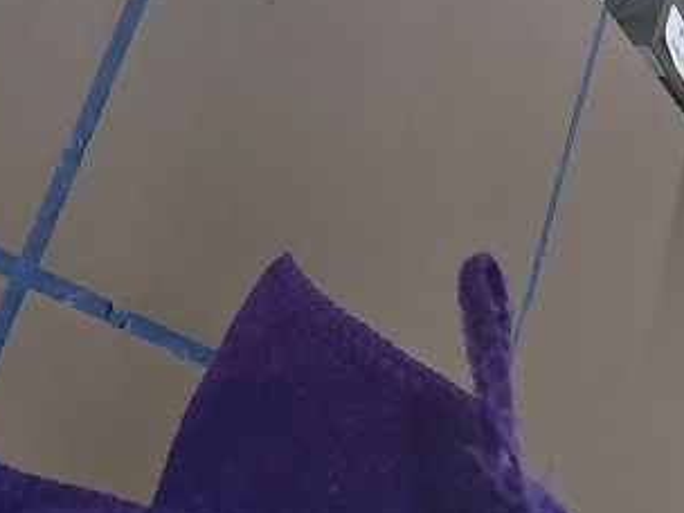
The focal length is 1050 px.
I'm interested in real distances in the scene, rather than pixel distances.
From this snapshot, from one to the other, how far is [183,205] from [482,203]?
0.269m

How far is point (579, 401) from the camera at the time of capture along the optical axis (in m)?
0.858

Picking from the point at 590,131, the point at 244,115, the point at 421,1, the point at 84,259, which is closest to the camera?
the point at 84,259

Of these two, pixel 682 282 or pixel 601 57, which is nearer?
pixel 601 57

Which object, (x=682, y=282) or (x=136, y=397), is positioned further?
(x=682, y=282)

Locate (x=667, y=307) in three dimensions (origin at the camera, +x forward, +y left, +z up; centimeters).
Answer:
(97.9, -30.9, -4.9)

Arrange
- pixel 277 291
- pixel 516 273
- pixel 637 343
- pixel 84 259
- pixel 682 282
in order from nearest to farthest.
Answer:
pixel 277 291, pixel 84 259, pixel 516 273, pixel 637 343, pixel 682 282

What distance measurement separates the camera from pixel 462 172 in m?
0.716

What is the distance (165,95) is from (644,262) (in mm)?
561

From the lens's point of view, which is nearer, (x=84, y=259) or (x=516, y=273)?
(x=84, y=259)

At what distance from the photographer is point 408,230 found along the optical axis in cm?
67.5

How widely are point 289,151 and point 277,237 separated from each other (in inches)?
1.90

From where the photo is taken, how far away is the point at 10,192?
0.465 metres

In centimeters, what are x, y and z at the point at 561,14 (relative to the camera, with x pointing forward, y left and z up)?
(80.3, -17.2, 19.0)

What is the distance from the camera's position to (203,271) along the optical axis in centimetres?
55.0

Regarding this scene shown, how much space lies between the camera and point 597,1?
84.0 centimetres

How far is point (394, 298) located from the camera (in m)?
0.669

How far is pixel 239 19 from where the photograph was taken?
555 mm

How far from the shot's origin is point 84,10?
1.591ft

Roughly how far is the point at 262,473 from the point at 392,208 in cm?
45.3

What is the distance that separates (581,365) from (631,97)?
0.791ft

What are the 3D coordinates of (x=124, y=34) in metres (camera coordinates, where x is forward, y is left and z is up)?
(0.502, 0.103, 0.106)

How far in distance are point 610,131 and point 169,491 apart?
28.39 inches
